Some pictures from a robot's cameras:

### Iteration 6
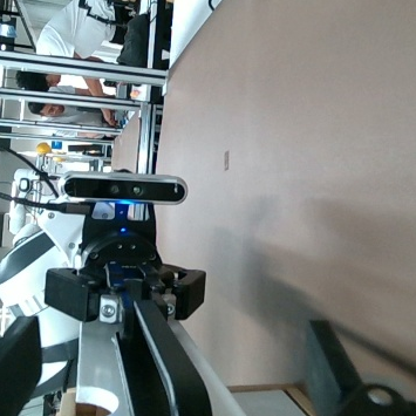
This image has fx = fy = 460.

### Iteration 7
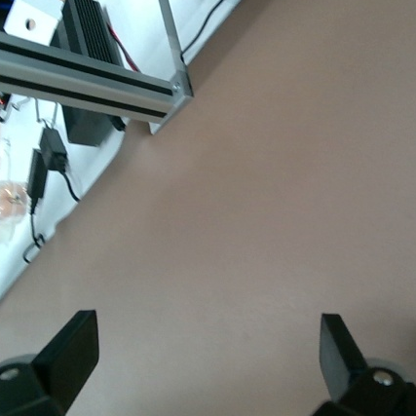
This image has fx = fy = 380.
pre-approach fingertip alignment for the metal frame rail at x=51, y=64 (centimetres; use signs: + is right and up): (-16.1, 14.9)
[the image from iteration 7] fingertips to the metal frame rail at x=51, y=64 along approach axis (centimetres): 20.5
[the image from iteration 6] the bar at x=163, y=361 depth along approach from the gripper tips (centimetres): 3.4
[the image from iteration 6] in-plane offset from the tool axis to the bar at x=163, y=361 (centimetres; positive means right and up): (-0.8, -3.2)
